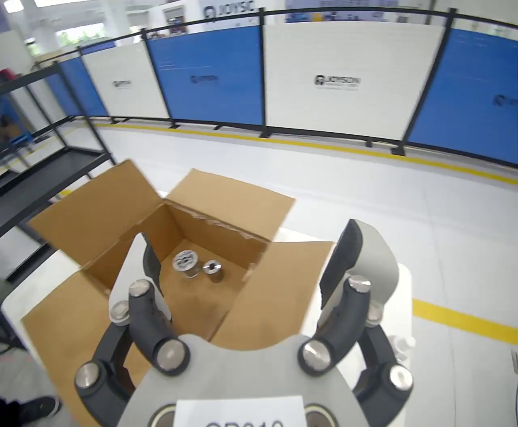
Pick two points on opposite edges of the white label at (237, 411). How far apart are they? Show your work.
True span ≈ 3.4 cm
Edge pixels: (175, 411), (304, 411)
Span in the image = 304 − 175 = 129 px
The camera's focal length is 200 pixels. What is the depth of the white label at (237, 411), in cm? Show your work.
Distance from the camera = focal length × true span ÷ span in the image = 200 × 3.4 ÷ 129 = 5.3 cm
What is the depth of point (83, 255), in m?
0.370
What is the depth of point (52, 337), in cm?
27.9
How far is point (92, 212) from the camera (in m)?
0.383
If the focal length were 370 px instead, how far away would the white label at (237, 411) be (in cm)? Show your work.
Distance from the camera = focal length × true span ÷ span in the image = 370 × 3.4 ÷ 129 = 9.8 cm
